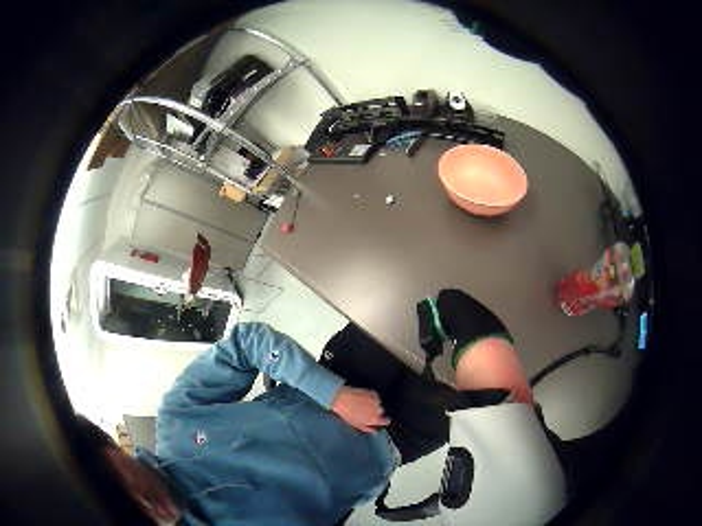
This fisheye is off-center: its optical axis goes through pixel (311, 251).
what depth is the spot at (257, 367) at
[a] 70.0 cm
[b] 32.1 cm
[b]
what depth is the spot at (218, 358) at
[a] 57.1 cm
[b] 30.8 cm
[b]
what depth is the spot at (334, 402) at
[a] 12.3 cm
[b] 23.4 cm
[b]
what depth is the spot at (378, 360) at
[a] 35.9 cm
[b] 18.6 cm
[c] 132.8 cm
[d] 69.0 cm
[a]
